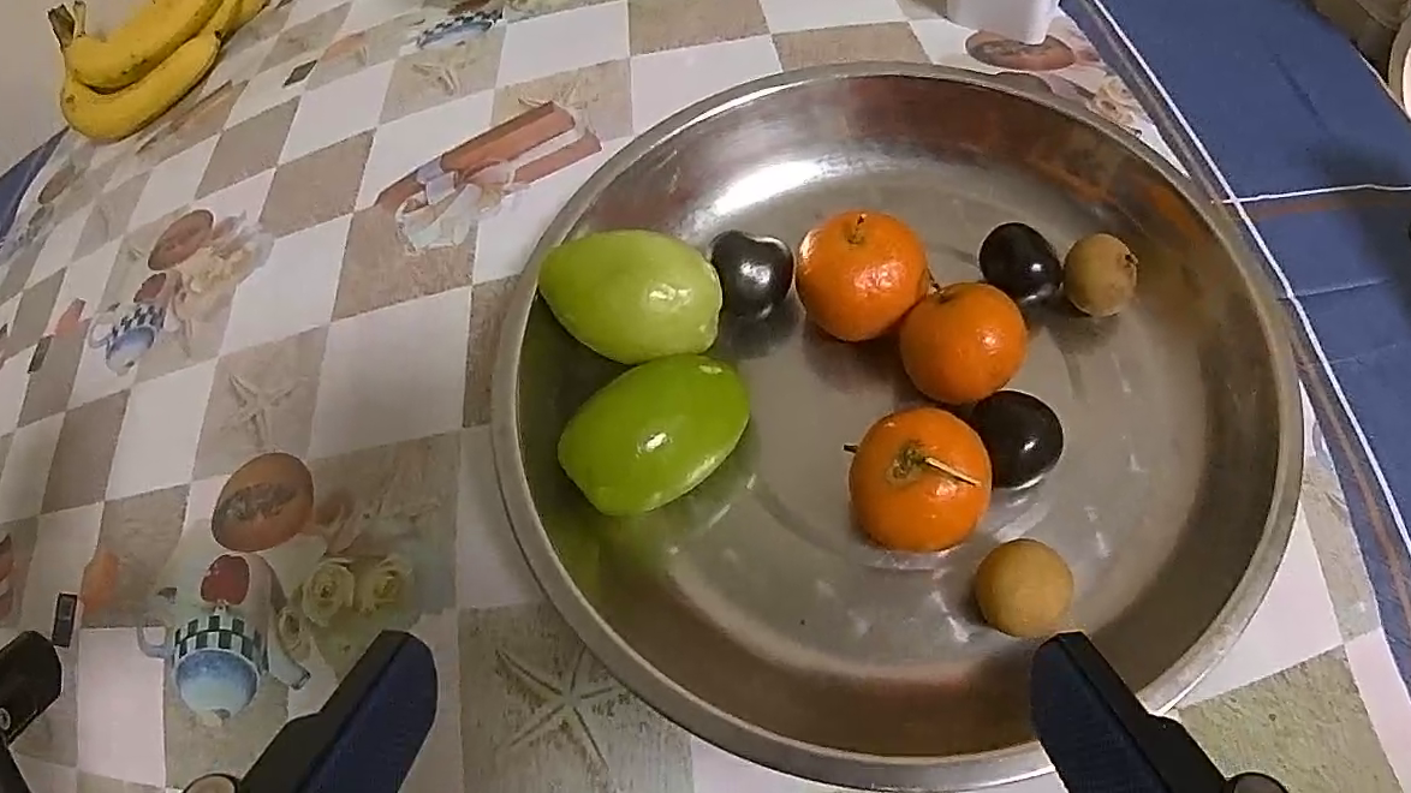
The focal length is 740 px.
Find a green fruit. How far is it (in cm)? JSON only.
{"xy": [667, 422], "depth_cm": 19.0}
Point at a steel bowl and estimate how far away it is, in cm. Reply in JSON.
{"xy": [807, 649], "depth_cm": 18.6}
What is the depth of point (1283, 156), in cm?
23.9
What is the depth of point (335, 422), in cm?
24.0
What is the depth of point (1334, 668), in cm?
15.4
